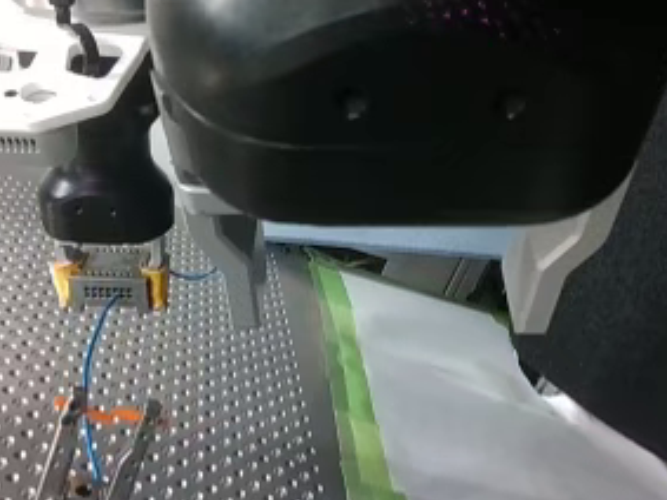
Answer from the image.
Input: Give the depth of the spot at (585, 362) relative to the camera. Roughly is fine. Spell it out.
Output: Eight hundred sixty-three millimetres.
Input: Say the depth of the spot at (119, 12). Roughly is fine. Spell it out.
Output: Three hundred fifty-six millimetres.
Input: depth from camera for the spot at (62, 345)
Roughly is fine. Spell it out.
Output: Five hundred forty-nine millimetres.
